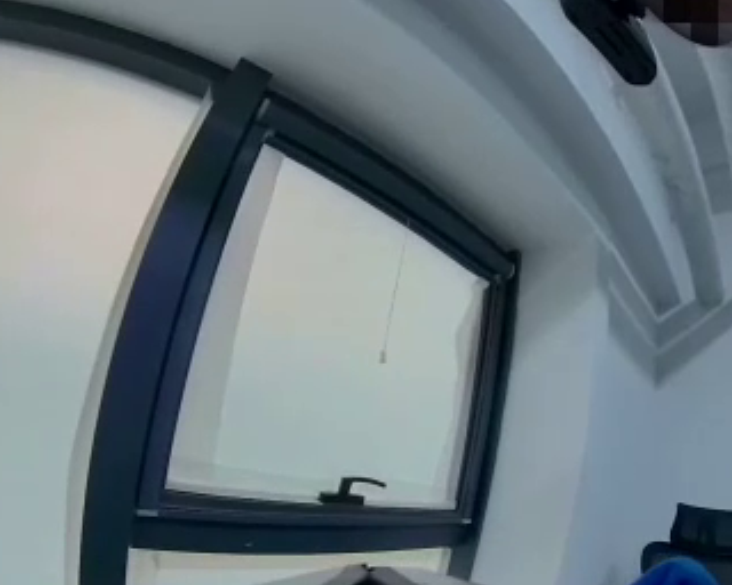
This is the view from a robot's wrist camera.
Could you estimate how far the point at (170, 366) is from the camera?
498 mm
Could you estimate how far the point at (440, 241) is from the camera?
939 mm
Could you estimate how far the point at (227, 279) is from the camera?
668 mm
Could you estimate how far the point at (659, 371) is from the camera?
1297 mm
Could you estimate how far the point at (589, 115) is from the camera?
776 mm
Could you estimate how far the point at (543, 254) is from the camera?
1049 mm
